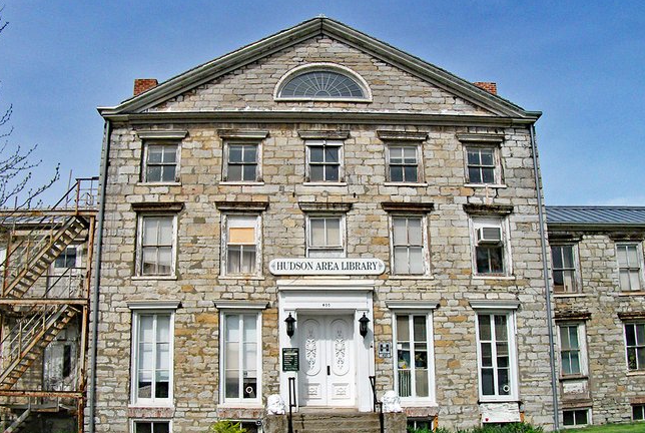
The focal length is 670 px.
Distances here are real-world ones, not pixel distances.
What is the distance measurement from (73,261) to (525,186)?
46.6 ft

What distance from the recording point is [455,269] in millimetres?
17963

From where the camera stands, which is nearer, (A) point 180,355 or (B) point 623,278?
(A) point 180,355

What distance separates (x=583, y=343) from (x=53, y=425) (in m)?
16.3

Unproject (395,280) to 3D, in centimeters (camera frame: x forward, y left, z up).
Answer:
(1768, -192, -169)

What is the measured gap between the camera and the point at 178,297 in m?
17.4

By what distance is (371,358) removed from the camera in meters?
17.2

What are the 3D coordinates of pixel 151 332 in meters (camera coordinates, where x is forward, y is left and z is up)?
(17.35, 4.44, -3.01)

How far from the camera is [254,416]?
16.6 m

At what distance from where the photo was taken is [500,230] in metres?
18.4

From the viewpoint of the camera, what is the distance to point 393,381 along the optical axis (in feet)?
56.2

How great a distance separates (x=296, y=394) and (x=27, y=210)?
827 centimetres

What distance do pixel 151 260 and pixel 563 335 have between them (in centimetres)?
1277

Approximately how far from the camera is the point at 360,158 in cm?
1841

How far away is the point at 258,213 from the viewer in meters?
17.9

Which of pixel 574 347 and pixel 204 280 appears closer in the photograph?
pixel 204 280

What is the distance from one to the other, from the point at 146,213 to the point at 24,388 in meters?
7.42

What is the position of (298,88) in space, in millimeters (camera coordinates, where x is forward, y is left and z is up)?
(18891, 666, 3612)

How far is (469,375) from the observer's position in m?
17.4

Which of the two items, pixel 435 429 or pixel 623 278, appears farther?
pixel 623 278

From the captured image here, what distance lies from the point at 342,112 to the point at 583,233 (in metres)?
9.18
